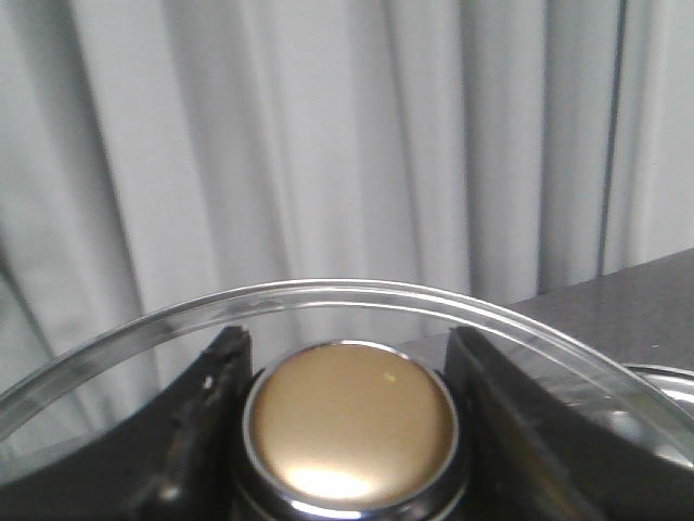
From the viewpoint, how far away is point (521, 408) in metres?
0.074

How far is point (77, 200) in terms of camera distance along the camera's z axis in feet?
1.589

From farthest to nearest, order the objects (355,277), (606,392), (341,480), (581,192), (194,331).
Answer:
(581,192) → (355,277) → (194,331) → (606,392) → (341,480)

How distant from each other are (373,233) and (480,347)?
0.509 m

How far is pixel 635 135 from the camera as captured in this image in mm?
734

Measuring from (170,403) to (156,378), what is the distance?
12.9 cm

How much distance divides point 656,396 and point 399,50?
0.473 meters

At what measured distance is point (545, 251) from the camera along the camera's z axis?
2.525 feet

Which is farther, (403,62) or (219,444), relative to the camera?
(403,62)

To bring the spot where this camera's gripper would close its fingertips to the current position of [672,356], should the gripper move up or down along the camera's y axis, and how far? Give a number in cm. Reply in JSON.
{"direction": "down", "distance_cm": 9.8}

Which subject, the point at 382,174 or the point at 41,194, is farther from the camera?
the point at 382,174

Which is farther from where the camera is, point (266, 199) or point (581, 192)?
point (581, 192)

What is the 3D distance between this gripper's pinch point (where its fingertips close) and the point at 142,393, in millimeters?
112

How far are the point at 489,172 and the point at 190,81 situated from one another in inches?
15.36

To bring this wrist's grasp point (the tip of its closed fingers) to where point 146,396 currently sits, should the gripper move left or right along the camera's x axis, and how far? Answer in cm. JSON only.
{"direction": "left", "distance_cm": 7.1}

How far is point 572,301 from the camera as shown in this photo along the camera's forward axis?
728 millimetres

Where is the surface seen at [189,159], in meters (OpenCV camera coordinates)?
(-0.148, -0.074, 0.499)

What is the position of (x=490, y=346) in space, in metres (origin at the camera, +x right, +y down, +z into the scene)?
(0.025, 0.019, 0.094)

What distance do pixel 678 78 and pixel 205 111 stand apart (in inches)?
24.24

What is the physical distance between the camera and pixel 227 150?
533 millimetres

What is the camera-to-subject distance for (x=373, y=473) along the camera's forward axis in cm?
7.7

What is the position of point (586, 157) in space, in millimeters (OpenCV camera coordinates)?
(319, -108, 720)

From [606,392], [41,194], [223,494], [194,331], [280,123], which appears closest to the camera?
[223,494]

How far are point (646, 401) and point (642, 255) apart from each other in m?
0.719

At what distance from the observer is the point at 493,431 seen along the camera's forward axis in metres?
0.071

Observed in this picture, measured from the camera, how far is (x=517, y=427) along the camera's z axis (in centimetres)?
7.1

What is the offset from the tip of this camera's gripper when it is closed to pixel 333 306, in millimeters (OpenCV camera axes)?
(-6, -5, 107)
